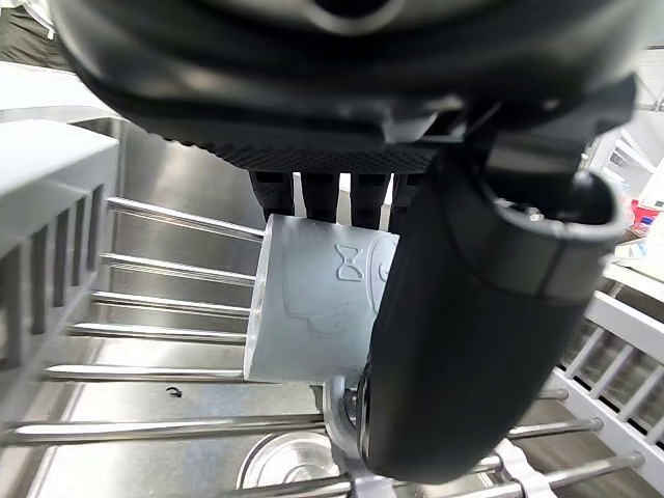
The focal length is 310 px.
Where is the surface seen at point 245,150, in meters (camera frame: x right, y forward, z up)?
(-0.023, 0.069, 0.026)

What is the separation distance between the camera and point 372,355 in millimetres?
69

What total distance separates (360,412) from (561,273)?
0.184 feet

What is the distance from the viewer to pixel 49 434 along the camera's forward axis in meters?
0.092

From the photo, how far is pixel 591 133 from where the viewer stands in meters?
0.046

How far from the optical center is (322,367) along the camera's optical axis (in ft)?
0.330

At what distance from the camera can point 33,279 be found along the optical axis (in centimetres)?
11.2

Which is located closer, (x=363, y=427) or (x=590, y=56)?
(x=590, y=56)

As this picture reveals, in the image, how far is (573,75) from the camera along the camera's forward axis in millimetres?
41

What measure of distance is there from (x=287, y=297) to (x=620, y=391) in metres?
0.238

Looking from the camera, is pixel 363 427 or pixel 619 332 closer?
pixel 363 427

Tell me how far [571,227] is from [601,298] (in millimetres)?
253

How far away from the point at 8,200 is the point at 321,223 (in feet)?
0.327

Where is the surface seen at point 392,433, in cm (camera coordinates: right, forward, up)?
(1.0, 6.7, -3.7)

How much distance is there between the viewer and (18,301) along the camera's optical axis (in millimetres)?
106

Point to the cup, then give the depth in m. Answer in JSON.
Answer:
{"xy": [311, 311], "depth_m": 0.101}

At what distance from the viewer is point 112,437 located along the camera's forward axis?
3.81 inches
